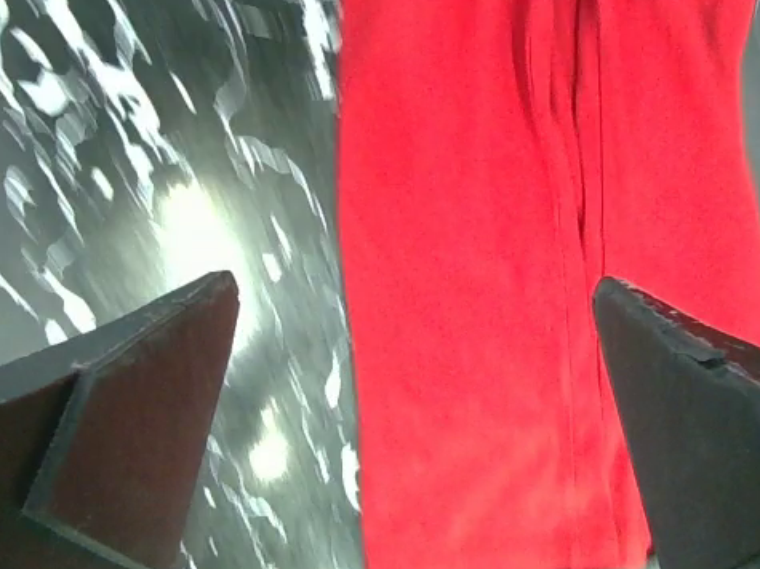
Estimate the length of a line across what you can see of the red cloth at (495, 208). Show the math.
True span: about 22.9 cm
Opposite edges: (340, 207), (758, 211)
Span in the image = sqrt((758 - 340)^2 + (211 - 207)^2) = 418 px
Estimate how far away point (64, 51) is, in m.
0.289
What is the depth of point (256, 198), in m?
0.312
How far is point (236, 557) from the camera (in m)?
0.343
